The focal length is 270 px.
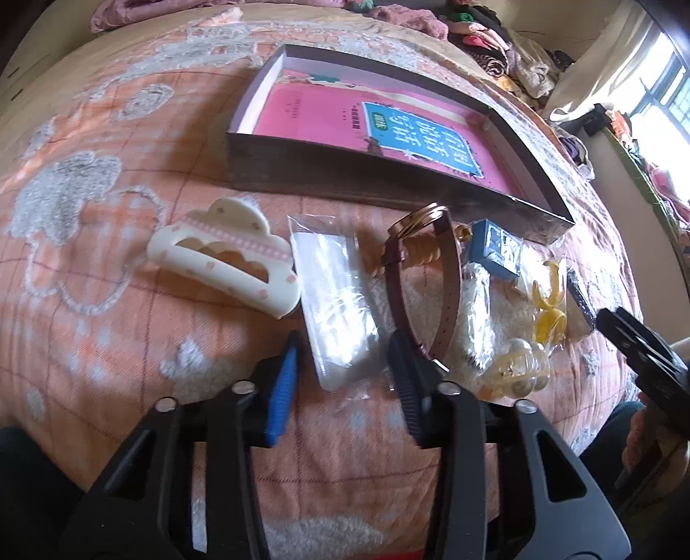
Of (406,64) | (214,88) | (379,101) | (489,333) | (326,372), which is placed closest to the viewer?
(326,372)

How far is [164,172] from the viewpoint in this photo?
5.44 inches

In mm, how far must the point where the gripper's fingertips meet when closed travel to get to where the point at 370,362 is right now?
21

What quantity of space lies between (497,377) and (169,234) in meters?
0.19

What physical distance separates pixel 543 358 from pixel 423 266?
4.17 inches

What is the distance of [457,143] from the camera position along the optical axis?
0.25 m

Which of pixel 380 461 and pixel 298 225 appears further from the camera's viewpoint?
pixel 298 225

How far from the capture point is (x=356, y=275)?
0.419 feet

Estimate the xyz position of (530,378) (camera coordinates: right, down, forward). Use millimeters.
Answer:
(111, 62, 121)

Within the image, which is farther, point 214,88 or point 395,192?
point 214,88

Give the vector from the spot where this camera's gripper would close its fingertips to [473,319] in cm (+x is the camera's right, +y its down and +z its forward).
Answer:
(7.2, -1.0, 0.4)

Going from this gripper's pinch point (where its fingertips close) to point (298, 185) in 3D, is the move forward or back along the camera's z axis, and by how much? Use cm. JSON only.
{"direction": "forward", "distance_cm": 2.0}

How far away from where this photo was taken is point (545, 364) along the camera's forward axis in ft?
0.43

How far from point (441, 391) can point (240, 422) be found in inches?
2.43

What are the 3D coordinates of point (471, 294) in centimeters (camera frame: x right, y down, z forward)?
(7.3, 1.1, 14.1)

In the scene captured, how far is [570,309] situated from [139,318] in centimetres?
31.6

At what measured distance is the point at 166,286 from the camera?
11.3 centimetres

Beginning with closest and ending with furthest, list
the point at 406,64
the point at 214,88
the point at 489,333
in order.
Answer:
the point at 489,333, the point at 214,88, the point at 406,64

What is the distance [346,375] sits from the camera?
107 millimetres

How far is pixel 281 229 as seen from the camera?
145 mm

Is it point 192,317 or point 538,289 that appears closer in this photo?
point 192,317

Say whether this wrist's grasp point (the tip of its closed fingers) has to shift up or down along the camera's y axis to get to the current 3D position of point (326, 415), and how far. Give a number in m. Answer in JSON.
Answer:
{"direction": "down", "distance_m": 0.031}

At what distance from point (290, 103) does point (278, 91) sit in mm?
29

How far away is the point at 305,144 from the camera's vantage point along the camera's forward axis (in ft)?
0.41

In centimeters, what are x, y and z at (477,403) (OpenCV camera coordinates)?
(4.0, 3.9, 6.7)

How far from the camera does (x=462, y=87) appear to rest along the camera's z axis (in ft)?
1.45
